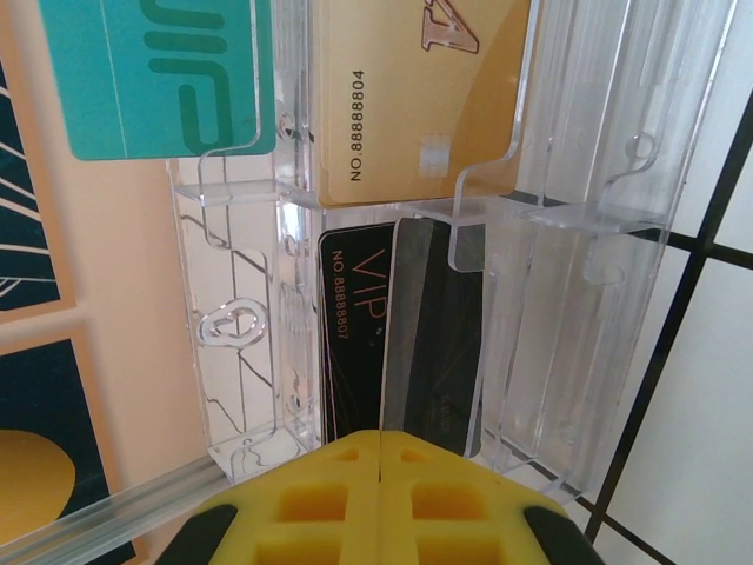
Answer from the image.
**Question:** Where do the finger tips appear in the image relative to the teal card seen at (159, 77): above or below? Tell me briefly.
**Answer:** The finger tips appear below the teal card seen at (159, 77) in the image.

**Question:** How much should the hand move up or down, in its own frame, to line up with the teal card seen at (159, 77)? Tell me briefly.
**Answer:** Approximately 67 mm up.

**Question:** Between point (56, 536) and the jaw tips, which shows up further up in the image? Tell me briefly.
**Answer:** In the image, the jaw tips appear further up.

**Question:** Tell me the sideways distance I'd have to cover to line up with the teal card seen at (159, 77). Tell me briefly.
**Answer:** Best guess: 58 mm to the left.

